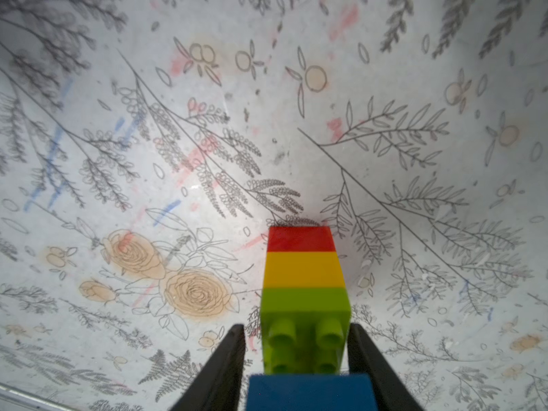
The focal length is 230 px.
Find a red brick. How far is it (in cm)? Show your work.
Pixel: (299, 239)
Endpoints: (268, 239), (333, 239)
Size in pixels = 333 − 268 = 65 px
Actual size ≈ 3.1 cm
Distance = focal length × actual size ÷ size in pixels = 230 × 3.1 ÷ 65 = 11.0 cm
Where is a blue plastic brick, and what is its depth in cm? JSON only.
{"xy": [312, 393], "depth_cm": 5.6}
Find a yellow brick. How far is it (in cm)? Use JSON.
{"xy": [302, 269], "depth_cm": 9.4}
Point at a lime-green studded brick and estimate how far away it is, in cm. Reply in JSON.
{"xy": [304, 302], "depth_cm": 8.1}
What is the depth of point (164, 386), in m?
0.185
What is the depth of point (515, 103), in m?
0.095
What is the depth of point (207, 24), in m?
0.080
